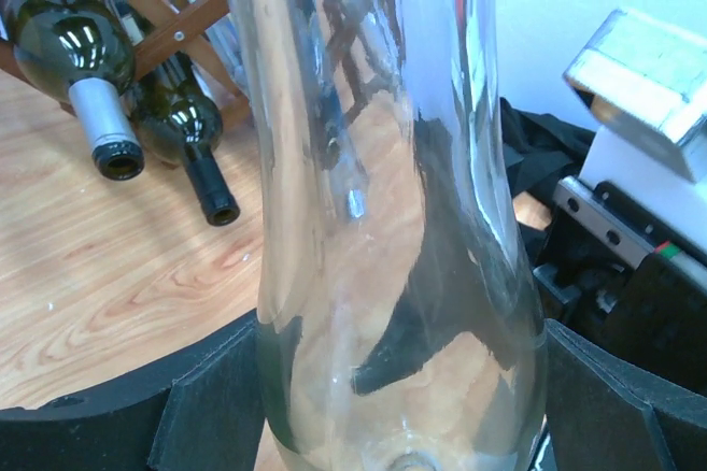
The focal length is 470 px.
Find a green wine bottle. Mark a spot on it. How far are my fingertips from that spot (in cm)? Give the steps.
Where the fingertips would meet: pixel (408, 320), depth ≈ 14.9 cm
Green wine bottle: pixel (175, 115), depth ≈ 41.0 cm
Forward = object depth - fingertip depth = 41.0 - 14.9 = 26.1 cm
Right of the fingertips ≈ -20.8 cm
Down from the fingertips ≈ -15.0 cm
Total distance = √(forward² + right² + down²) = √(26.1² + (-20.8)² + (-15.0)²) = 36.6 cm
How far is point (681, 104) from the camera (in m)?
0.11
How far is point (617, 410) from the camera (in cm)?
8.9
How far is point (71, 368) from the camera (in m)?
0.36
